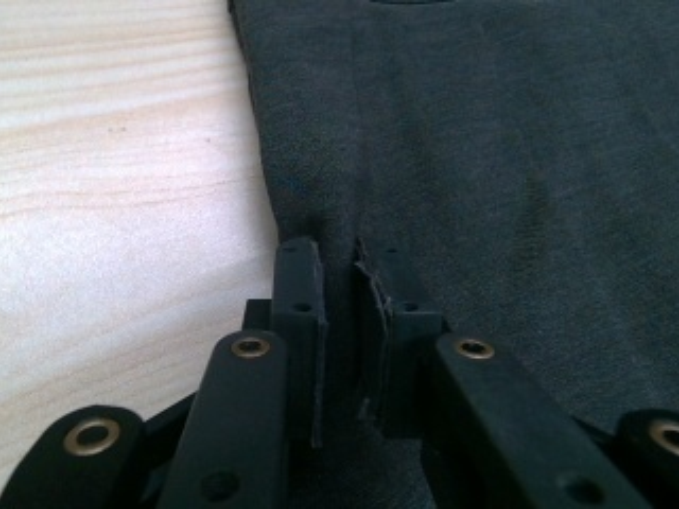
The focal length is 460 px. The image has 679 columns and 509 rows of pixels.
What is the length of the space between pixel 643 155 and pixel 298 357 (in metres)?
0.145

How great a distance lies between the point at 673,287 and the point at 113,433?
139 millimetres

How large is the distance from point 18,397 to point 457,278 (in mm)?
98

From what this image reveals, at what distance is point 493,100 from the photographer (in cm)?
15.3

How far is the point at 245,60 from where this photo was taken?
0.453 feet

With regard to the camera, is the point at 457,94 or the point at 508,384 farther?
the point at 457,94

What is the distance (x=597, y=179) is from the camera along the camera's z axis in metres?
0.148

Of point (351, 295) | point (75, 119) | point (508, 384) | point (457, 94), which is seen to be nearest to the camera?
point (508, 384)

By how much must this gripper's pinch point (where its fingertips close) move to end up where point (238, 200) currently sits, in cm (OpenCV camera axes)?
(-2.6, -2.2, 0.7)

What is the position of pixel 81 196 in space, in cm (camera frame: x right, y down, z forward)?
(-6.5, -1.5, 11.1)

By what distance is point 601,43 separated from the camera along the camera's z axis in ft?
0.601

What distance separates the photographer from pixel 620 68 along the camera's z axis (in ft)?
0.592

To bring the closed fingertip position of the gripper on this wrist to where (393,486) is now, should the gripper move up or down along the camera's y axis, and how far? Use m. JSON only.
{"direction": "down", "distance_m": 0.036}

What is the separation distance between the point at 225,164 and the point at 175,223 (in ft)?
0.076

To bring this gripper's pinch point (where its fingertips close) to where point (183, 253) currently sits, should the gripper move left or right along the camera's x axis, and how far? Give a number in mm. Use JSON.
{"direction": "left", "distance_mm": 38}

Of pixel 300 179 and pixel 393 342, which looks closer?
pixel 393 342

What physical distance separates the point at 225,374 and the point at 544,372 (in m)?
0.072

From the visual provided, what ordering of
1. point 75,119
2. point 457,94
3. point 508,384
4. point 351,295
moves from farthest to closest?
point 457,94, point 75,119, point 351,295, point 508,384

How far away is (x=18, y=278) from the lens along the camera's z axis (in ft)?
0.323

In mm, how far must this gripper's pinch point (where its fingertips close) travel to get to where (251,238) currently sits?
25

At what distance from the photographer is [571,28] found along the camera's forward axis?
182 mm

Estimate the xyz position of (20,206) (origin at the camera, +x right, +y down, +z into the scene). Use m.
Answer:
(-0.078, -0.012, 0.106)

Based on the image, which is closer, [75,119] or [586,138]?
[75,119]

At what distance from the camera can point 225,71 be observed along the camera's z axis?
5.47 inches

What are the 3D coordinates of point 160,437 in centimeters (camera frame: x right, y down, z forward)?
(-2.5, 2.5, 6.1)

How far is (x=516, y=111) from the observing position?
0.505 feet
